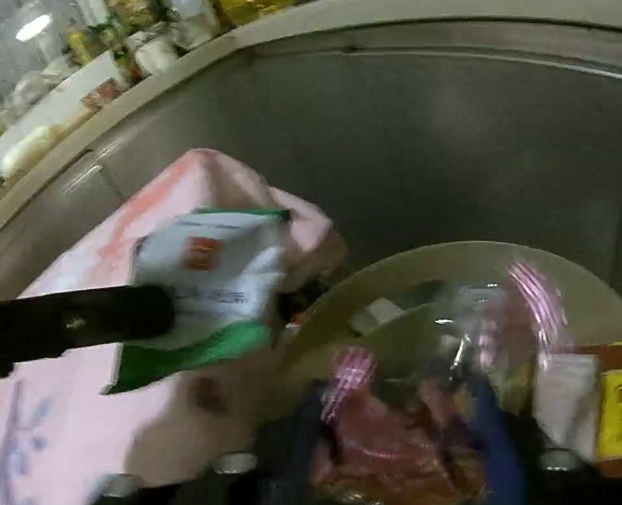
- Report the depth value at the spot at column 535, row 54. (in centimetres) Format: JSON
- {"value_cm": 25.5}
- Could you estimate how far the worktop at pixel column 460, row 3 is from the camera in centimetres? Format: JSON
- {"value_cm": 27.6}
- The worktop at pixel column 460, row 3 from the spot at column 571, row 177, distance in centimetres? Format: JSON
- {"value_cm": 18.5}
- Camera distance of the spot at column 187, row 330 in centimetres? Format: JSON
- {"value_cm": 14.1}
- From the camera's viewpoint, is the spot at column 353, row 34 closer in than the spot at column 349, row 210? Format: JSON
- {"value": true}
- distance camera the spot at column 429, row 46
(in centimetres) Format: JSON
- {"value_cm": 35.6}
